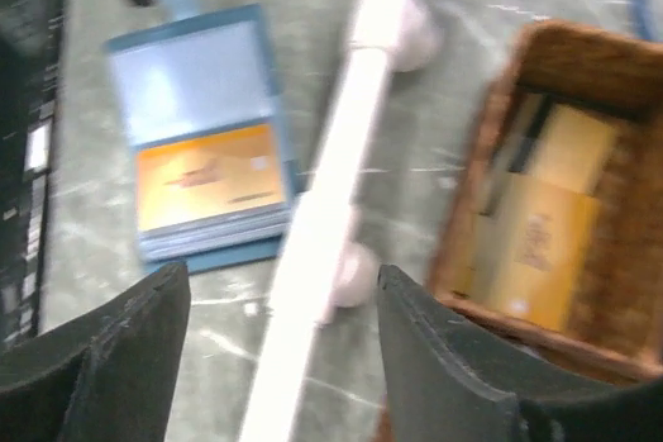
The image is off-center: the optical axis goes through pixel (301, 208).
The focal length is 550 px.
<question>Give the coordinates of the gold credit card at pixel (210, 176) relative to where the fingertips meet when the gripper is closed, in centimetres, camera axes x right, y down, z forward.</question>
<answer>(-4.8, -3.8, 17.9)</answer>
